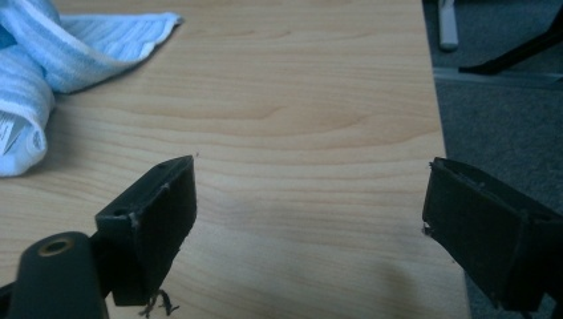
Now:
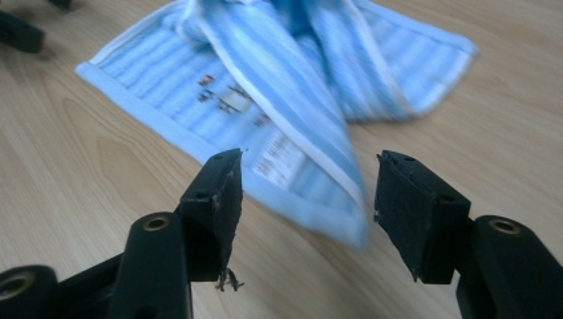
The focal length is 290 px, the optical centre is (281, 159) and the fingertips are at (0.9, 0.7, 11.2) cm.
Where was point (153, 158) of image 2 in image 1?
out of view
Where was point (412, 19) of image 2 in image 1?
[131, 15]
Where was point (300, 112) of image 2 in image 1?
out of view
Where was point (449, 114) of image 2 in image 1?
[161, 61]
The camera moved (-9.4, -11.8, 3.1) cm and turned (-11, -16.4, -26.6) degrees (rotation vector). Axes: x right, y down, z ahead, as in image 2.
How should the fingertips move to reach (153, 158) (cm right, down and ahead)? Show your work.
Same point in image 1: out of view, so can't triangulate
Estimated depth ≈ 19.3 cm
Right of the camera = (x - centre x) · depth / focal length = (153 - 281) · 19.3 / 290 = -8.5 cm
Down from the camera = (y - centre y) · depth / focal length = (158 - 159) · 19.3 / 290 = -0.1 cm
From the fingertips = (right, down, depth) - fingertips = (-8.5, -0.1, 19.3) - (0.9, 0.7, 11.2) = (-9.4, -0.8, 8.1) cm
Would closing now pinch that exact spot? no
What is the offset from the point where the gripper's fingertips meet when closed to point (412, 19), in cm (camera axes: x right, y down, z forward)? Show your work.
Same point in image 1: (131, 15)
Lens distortion: small
With the camera's turn undone = (131, 15) rotated by (11, 16.4, 26.6) degrees = (305, -86)
Disparity in x = 305 - 412 = -107 px
Pixels from centre = 305 - 281 = 24 px
Depth = (focal length · move right - pixels from centre · move ahead) / disparity = (290 · (-9.4) - 24 · 3.1) / (-107) = (-2726 - 74.4) / (-107) = -2800.4 / (-107) = 26.2 cm
Right of the camera ≈ 12.0 cm
Down from the camera ≈ -12.8 cm
From the fingertips = (right, down, depth) - fingertips = (12.0, -12.8, 26.2) - (0.9, 0.7, 11.2) = (11.1, -13.5, 15.0) cm
Would closing now pinch that exact spot? no
